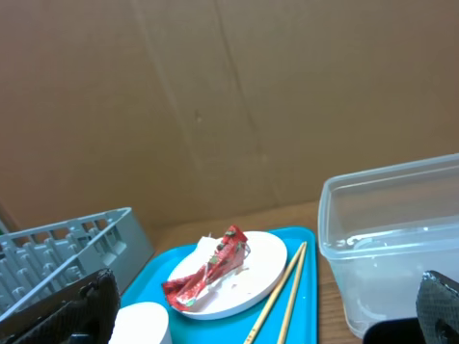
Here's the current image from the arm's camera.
<question>Give the lateral move that would center the gripper on the teal tray at [223, 331]. (Unit: millimetres) Answer in JSON. Count right as positive.</question>
<answer>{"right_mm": -53}</answer>
<question>How big a vertical shift, in the gripper's frame, aims the gripper at the teal tray at [223, 331], in millimetres? Answer in JSON. Use signs: + is down.</question>
<answer>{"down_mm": 257}</answer>
<question>Tell me the along-axis distance from the gripper's tips to the teal tray at [223, 331]. (Unit: millimetres) Answer in JSON.</question>
<answer>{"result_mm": 186}</answer>
